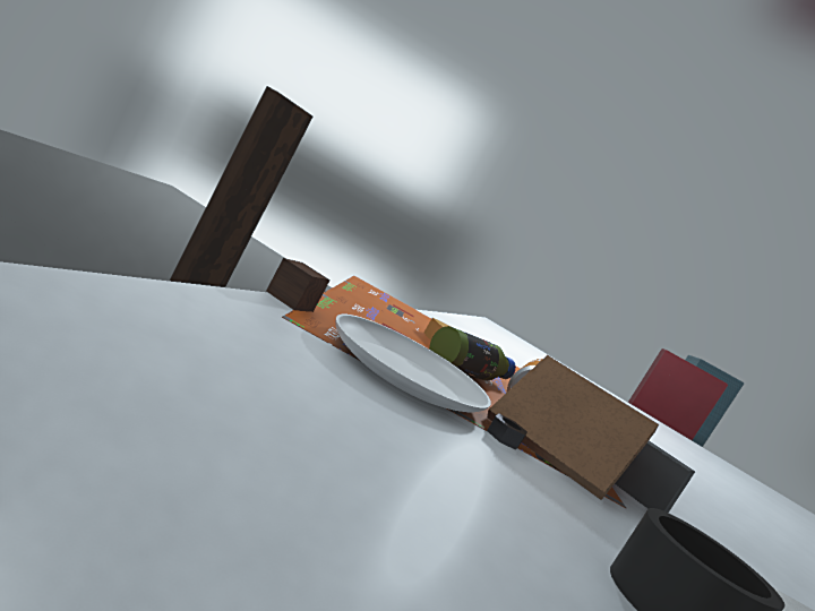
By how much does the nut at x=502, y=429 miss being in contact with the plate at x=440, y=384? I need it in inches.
0.4
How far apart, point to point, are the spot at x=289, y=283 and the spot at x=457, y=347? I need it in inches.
8.6
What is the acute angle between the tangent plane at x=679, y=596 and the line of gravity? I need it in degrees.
0
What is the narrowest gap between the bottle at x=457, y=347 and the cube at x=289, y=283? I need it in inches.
6.5
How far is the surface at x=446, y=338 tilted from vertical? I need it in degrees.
0
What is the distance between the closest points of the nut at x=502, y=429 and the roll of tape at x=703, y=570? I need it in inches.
5.9
